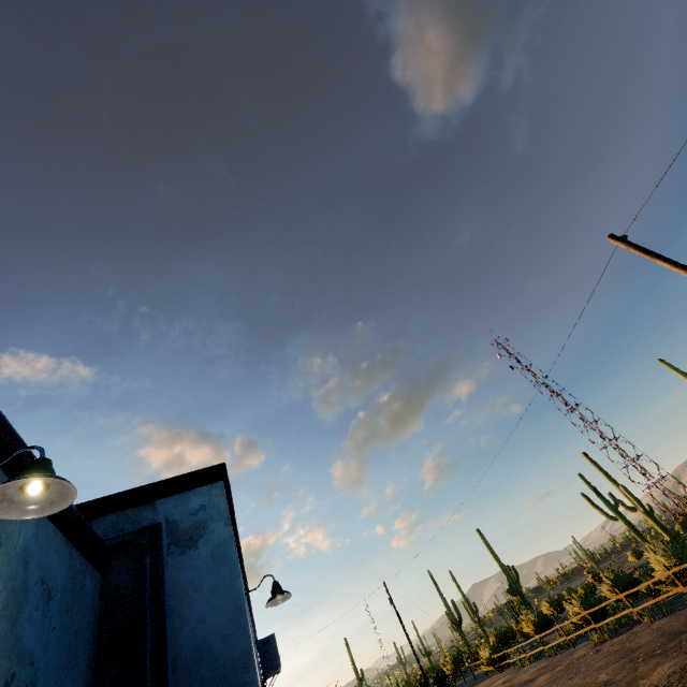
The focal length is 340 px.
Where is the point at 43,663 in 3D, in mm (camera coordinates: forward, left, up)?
(2885, 2520, -2691)

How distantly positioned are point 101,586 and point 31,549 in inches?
71.4

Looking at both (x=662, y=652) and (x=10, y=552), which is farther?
(x=662, y=652)

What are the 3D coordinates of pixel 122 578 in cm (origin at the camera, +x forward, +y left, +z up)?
(439, 282, -300)

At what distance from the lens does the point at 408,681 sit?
2682 inches

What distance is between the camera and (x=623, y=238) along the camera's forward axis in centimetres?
966

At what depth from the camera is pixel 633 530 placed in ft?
96.9

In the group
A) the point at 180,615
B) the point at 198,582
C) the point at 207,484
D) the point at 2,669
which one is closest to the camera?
the point at 2,669

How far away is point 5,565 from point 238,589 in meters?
2.64

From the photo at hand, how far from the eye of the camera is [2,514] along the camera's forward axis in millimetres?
2207

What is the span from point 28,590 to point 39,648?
493mm

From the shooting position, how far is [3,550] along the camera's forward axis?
2654 mm

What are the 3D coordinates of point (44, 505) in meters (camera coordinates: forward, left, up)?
(2.35, 2.04, -1.10)

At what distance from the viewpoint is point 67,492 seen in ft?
7.70

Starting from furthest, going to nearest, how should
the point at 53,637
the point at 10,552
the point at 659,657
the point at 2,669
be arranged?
1. the point at 659,657
2. the point at 53,637
3. the point at 10,552
4. the point at 2,669

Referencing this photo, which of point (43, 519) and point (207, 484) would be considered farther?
point (207, 484)

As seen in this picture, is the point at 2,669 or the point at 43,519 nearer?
the point at 2,669

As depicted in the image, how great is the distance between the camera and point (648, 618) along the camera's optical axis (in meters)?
11.2

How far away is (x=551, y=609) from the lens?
33.9 metres

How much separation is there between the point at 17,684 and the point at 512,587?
42.6 m

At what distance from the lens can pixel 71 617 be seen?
136 inches

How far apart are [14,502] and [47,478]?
37 cm

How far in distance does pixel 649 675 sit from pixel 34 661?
9.65 m
